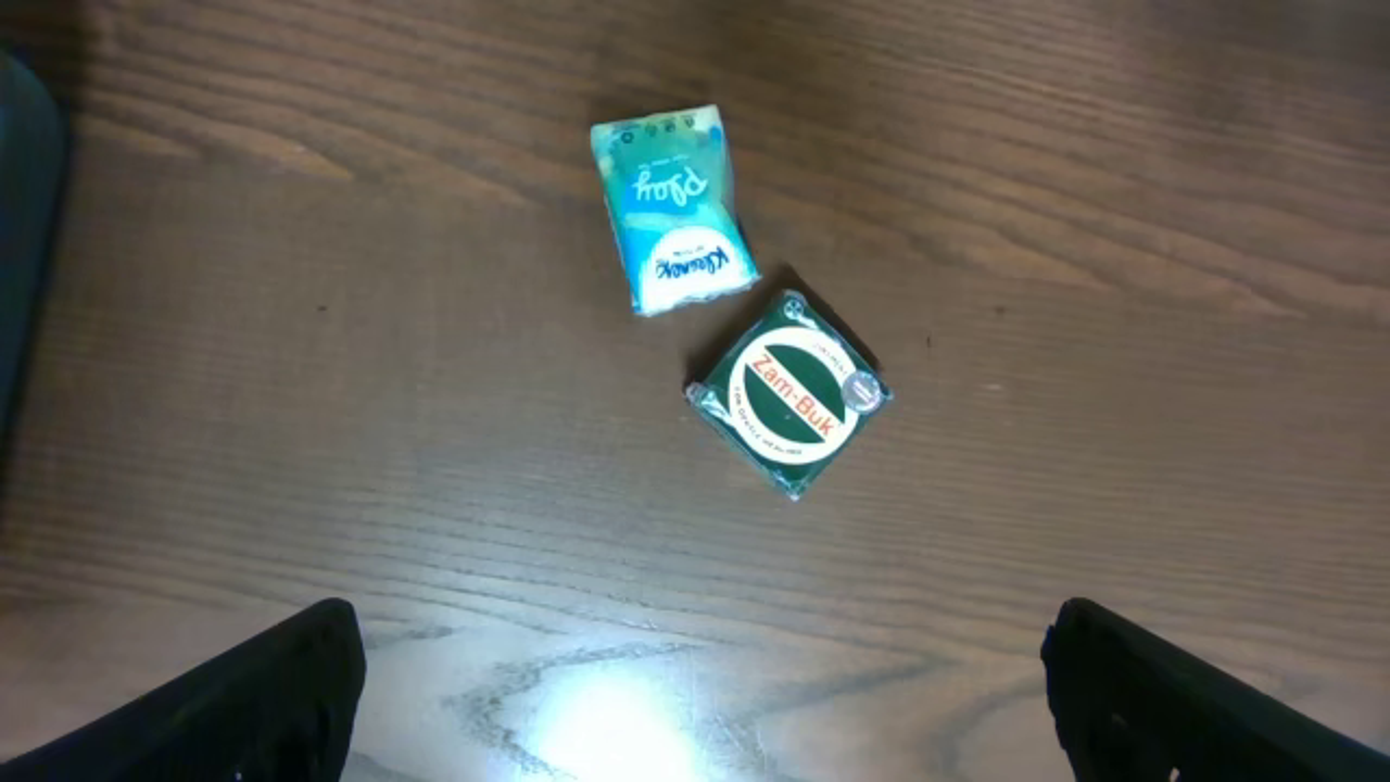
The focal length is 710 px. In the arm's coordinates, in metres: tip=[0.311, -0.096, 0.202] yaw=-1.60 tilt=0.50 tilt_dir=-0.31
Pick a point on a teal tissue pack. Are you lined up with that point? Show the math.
Teal tissue pack: pixel (663, 150)
Where the gripper would land: (626, 480)
Offset right in the picture: about 0.011 m
Offset up in the picture: about 0.131 m
Picture right, in the arm's axes = (cos(yaw), sin(yaw)) = (cos(-1.60), sin(-1.60)) = (-0.029, -1.000)
Picture up, in the arm's axes = (-sin(yaw), cos(yaw)) = (1.000, -0.029)
Move = offset right * picture right + offset up * picture up = 0.011 * (-0.029, -1.000) + 0.131 * (1.000, -0.029) = (0.131, -0.015) m
Target = tip + move = (0.311, -0.096) + (0.131, -0.015) = (0.442, -0.111) m
Length of the move = sqrt(0.131^2 + (-0.015)^2) = 0.132 m
Lined up (within 0.02 m)? 0.132 >= 0.02, so no
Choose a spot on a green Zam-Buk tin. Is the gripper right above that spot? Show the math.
Green Zam-Buk tin: pixel (793, 392)
Where the gripper would land: (626, 480)
Offset right in the picture: about 0.067 m
Offset up in the picture: about 0.039 m
Picture right, in the arm's axes = (cos(yaw), sin(yaw)) = (cos(-1.60), sin(-1.60)) = (-0.029, -1.000)
Picture up, in the arm's axes = (-sin(yaw), cos(yaw)) = (1.000, -0.029)
Move = offset right * picture right + offset up * picture up = 0.067 * (-0.029, -1.000) + 0.039 * (1.000, -0.029) = (0.037, -0.068) m
Target = tip + move = (0.311, -0.096) + (0.037, -0.068) = (0.348, -0.164) m
Length of the move = sqrt(0.037^2 + (-0.068)^2) = 0.077 m
Lined up (within 0.02 m)? 0.077 >= 0.02, so no
